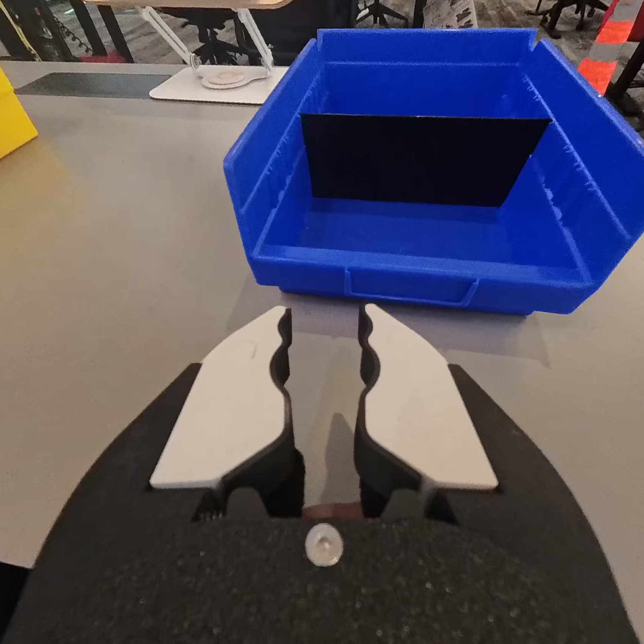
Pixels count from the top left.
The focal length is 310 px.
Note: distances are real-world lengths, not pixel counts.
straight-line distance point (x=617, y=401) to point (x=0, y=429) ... 37 cm
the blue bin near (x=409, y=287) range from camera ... 19 cm
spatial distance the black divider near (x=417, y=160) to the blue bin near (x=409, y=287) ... 15 cm
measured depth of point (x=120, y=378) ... 21 cm
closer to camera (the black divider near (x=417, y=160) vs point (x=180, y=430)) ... point (x=180, y=430)
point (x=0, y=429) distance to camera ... 19 cm
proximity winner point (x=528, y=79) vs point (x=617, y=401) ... point (x=617, y=401)
